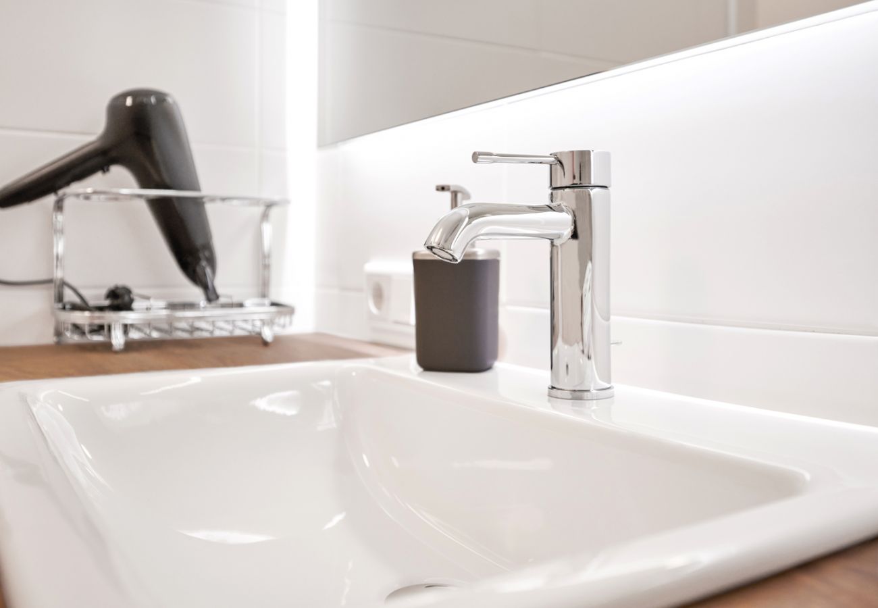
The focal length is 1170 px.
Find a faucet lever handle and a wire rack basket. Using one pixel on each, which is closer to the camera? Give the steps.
Faucet lever handle: pixel (560, 166), depth ~ 84.8 cm
Wire rack basket: pixel (167, 311), depth ~ 115.7 cm
Comparison: 84.8 < 115.7
Closer: faucet lever handle
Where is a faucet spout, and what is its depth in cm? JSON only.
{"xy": [496, 225], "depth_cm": 78.4}
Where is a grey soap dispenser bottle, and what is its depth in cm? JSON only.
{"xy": [456, 306], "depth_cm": 94.9}
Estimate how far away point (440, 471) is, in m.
0.873
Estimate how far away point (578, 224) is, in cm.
84.2
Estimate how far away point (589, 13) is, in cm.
91.8
